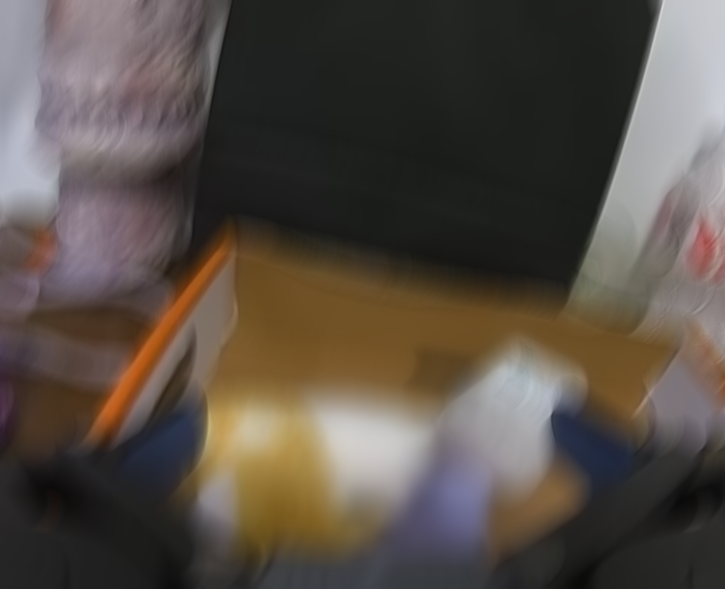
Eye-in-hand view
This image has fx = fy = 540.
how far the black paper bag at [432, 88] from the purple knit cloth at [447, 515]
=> Around 0.234 metres.
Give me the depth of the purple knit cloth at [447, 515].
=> Around 0.245 metres.
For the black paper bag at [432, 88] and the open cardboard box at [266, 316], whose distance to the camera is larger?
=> The open cardboard box.
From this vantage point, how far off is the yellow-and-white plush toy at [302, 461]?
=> Around 0.201 metres.
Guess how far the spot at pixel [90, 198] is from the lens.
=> Around 0.349 metres.
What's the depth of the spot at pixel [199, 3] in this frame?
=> Around 0.314 metres.
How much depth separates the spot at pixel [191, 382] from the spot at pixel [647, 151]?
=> Around 0.123 metres.
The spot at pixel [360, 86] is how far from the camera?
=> Around 0.302 metres.
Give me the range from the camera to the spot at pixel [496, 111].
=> Around 0.297 metres.
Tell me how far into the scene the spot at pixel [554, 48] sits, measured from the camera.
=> Around 0.275 metres.
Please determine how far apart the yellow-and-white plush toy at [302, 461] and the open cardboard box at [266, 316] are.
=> Around 0.164 metres.
